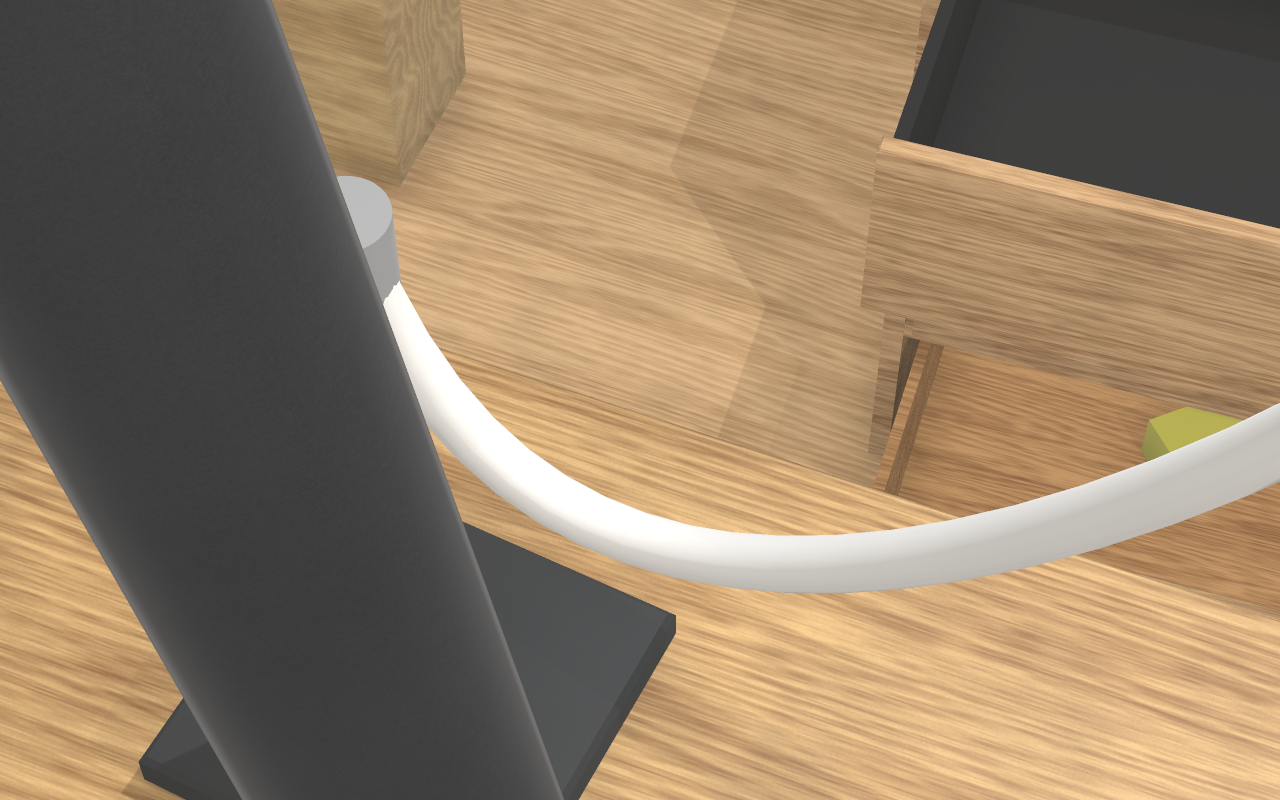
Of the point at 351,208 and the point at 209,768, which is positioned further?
the point at 209,768

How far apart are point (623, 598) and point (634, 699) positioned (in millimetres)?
31

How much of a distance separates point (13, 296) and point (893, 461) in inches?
60.74

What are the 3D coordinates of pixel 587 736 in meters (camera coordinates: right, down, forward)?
(-0.015, 0.099, 0.777)

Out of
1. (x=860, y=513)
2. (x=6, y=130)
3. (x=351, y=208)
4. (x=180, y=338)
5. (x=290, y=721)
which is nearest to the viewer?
(x=6, y=130)

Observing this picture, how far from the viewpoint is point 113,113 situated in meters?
0.247

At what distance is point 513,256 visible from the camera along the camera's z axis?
205.0cm

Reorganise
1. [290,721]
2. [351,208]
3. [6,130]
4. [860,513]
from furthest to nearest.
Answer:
[860,513] → [351,208] → [290,721] → [6,130]

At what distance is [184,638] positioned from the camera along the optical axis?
324mm

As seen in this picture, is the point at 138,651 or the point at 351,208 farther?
the point at 138,651

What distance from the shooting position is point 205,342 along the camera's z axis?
0.903ft

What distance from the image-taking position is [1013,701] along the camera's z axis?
0.800 metres

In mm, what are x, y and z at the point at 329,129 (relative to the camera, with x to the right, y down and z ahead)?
(-243, -212, 2065)

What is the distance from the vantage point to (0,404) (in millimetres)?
866

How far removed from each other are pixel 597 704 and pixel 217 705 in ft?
1.477

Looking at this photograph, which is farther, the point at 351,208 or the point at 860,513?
the point at 860,513

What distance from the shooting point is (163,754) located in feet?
2.539

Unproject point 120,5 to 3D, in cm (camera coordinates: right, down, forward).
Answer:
(-4.7, -3.6, 23.9)

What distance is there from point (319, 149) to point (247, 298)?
0.76 inches

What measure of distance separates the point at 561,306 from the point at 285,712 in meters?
1.692

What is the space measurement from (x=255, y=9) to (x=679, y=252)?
1.795m

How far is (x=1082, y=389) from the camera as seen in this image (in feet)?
6.409

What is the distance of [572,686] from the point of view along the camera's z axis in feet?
2.581
